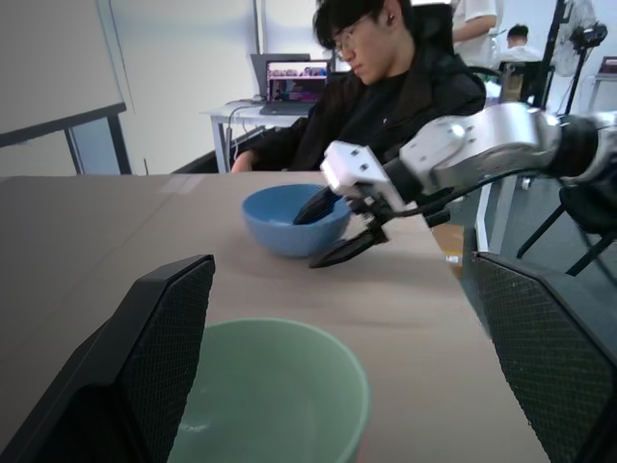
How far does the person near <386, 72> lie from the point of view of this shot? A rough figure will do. 88 cm
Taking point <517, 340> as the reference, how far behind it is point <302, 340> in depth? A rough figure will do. 16 cm
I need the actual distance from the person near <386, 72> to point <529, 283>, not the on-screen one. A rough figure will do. 90 cm
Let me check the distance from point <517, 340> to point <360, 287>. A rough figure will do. 30 cm
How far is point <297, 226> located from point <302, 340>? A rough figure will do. 17 cm
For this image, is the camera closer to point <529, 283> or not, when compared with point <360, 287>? yep
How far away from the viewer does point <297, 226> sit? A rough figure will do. 39 cm
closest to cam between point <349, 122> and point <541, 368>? point <541, 368>
